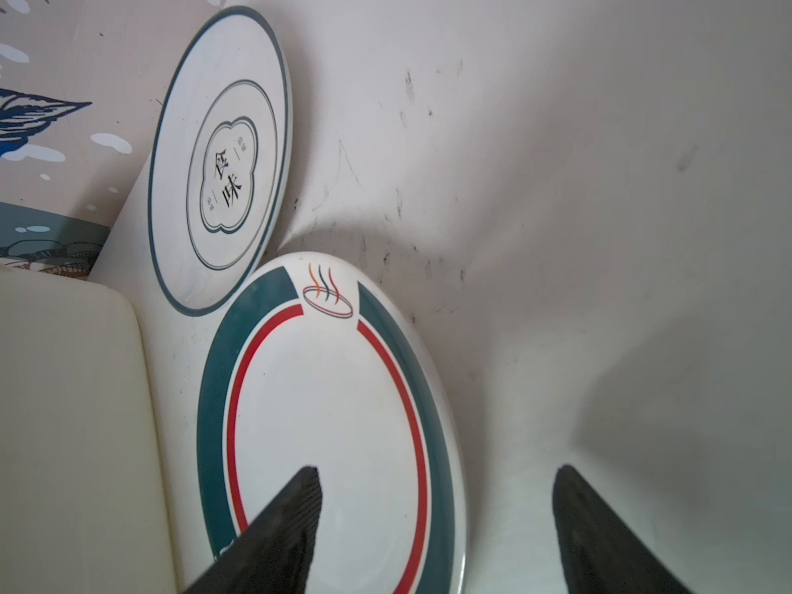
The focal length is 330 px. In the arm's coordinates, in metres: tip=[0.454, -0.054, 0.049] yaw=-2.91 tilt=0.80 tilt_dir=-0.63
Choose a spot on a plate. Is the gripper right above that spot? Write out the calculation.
Plate: pixel (321, 388)
Spot straight below the gripper: (489, 449)
Gap right in the image ≈ -0.094 m
Gap up in the image ≈ 0.013 m
Image right, in the arm's axes = (cos(yaw), sin(yaw)) = (cos(-2.91), sin(-2.91)) = (-0.973, -0.230)
Image up, in the arm's axes = (-sin(yaw), cos(yaw)) = (0.230, -0.973)
Move = gap right · image right + gap up · image up = -0.094 · (-0.973, -0.230) + 0.013 · (0.230, -0.973) = (0.094, 0.009) m
New position = tip + move = (0.454, -0.054) + (0.094, 0.009) = (0.548, -0.045) m
Distance to move = √(0.094² + 0.009²) = 0.094 m
Lined up (within 0.02 m)? 0.094 ≥ 0.02, so no
